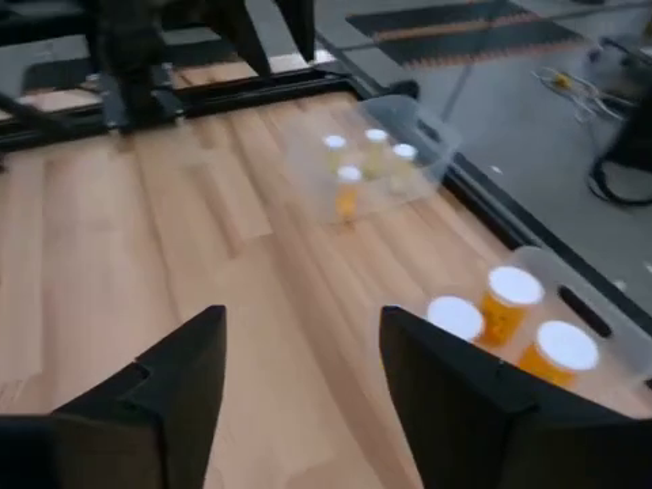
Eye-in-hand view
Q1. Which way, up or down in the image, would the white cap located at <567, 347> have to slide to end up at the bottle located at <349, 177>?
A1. up

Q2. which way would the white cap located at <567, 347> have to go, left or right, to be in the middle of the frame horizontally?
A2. left

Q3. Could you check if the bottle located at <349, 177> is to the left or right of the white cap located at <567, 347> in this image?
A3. left

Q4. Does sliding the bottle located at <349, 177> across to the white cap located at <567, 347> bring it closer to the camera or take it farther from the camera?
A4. closer

